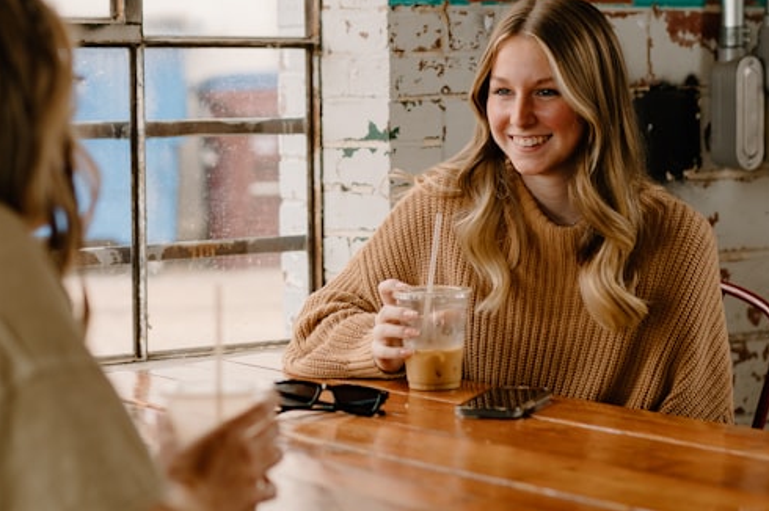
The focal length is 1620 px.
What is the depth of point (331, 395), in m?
2.242
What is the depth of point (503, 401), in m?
2.223
